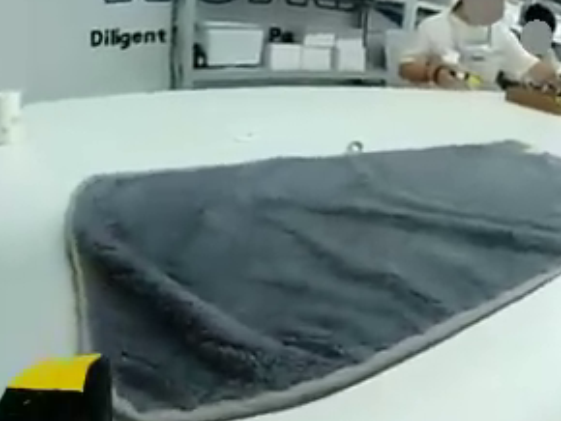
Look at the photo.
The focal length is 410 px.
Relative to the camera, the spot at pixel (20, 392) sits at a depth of 3.3 in.
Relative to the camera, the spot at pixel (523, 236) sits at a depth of 12.4 in.
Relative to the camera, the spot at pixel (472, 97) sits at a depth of 53.6 in.
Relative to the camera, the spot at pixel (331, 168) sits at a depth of 18.7 in.
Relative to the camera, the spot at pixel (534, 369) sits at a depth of 7.2 in.
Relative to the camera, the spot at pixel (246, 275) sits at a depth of 10.6 in.
